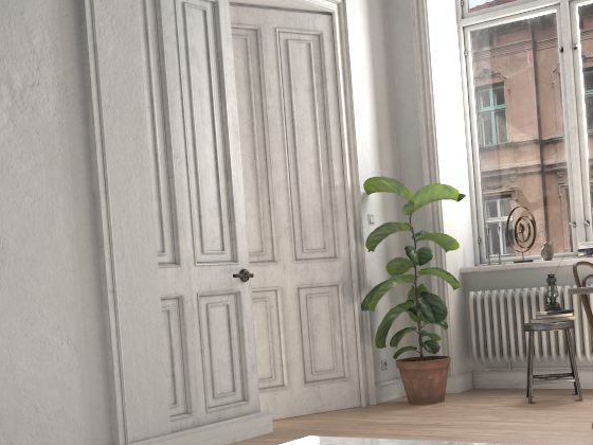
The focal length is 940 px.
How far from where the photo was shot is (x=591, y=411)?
5548mm

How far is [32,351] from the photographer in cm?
454

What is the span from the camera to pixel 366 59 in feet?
23.3

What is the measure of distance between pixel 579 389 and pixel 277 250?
2.22 meters

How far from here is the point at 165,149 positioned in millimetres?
5427

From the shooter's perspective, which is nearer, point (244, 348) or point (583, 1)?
point (244, 348)

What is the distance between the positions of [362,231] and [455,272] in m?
0.89

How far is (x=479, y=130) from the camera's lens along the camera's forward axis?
744 cm

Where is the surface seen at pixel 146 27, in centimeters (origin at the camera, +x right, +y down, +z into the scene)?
(-83, -109, 542)

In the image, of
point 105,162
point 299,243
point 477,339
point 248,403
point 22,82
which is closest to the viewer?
point 22,82

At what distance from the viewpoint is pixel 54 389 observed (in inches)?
182

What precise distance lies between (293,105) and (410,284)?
1682 mm

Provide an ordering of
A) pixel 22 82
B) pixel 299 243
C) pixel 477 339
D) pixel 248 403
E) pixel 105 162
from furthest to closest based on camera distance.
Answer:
pixel 477 339
pixel 299 243
pixel 248 403
pixel 105 162
pixel 22 82

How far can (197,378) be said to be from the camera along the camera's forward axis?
17.7 ft

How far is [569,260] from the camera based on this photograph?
6.64 metres

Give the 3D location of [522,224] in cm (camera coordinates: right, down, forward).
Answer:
(175, 1, 719)

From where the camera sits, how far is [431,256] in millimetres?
6394

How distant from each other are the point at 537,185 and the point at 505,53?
1064mm

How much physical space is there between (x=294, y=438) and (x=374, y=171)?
2346mm

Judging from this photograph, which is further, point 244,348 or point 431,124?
point 431,124

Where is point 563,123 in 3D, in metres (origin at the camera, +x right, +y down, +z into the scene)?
(2.00, -0.74, 7.00)

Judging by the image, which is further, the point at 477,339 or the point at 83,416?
the point at 477,339

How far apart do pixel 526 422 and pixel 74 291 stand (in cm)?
265
